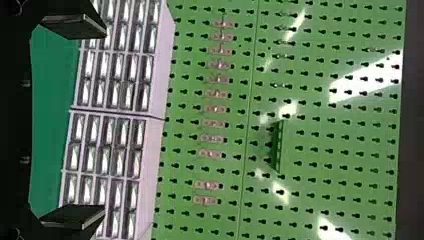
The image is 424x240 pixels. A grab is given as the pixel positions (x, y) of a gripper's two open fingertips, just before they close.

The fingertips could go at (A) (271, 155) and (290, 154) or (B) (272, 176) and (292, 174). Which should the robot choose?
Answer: A

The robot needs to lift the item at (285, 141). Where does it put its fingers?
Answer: [[271, 153], [290, 137]]

